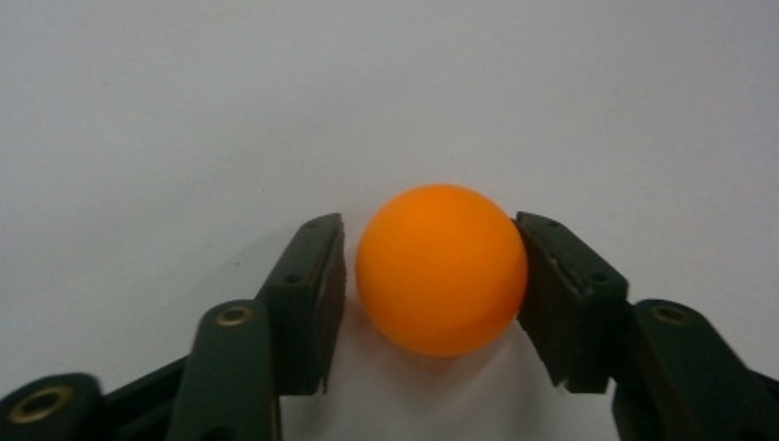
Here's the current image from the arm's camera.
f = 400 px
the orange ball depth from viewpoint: 6.9 cm
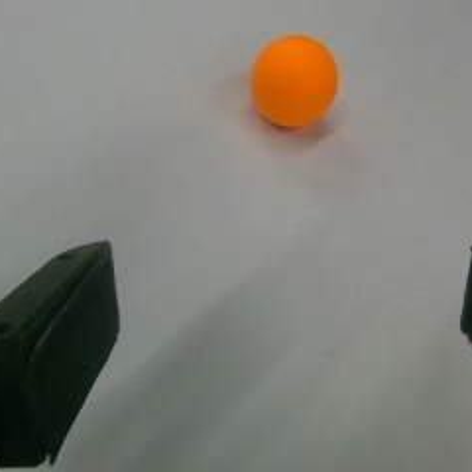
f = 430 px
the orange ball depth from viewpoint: 17.9 cm
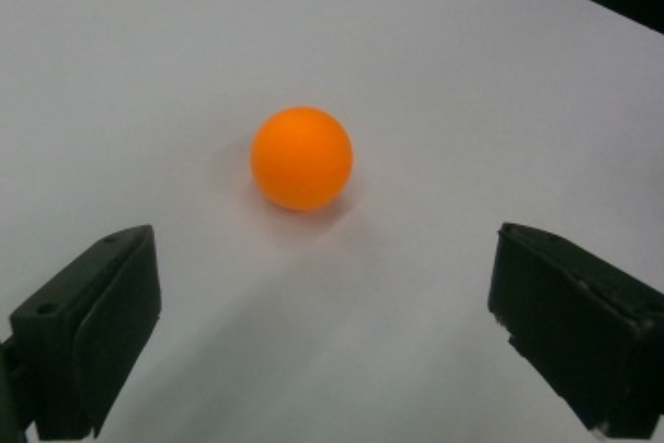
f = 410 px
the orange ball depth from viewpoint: 14.3 cm
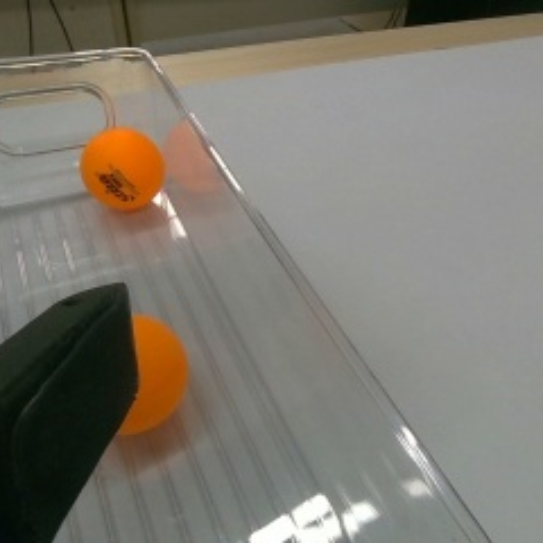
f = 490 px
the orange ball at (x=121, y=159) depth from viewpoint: 23.0 cm
